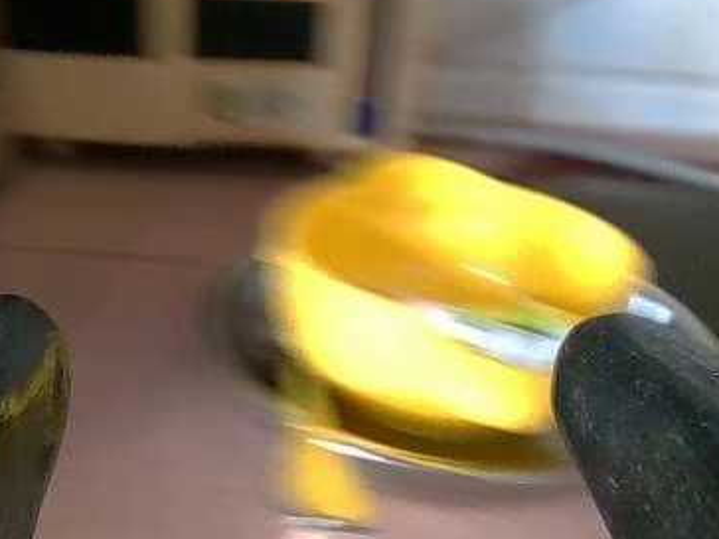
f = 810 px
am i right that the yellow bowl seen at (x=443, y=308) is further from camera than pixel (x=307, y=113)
No

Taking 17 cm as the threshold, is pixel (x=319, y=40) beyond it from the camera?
Yes

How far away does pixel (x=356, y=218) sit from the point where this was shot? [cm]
29.1 cm

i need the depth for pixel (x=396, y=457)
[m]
0.208 m

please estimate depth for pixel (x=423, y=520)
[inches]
8.5 in

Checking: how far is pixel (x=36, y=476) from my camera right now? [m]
0.085 m

